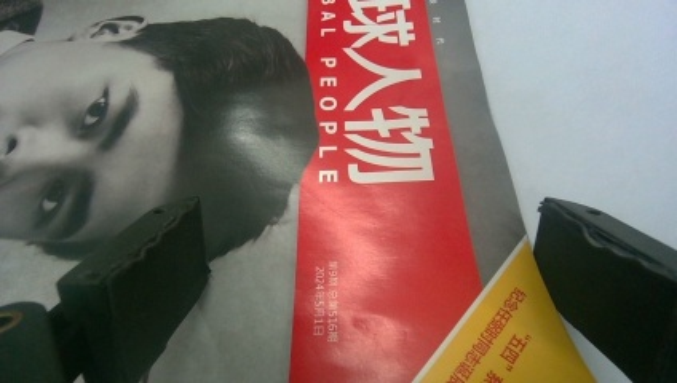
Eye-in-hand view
Input: How far does the camera sit from pixel (360, 310)?
Output: Around 3.2 in.
Input: delta depth pixel (535, 101) vs pixel (189, 241)?
Output: The gap is 1.9 in.
Input: Guess how far pixel (567, 126) is from the lens.
Output: Approximately 4.7 in.
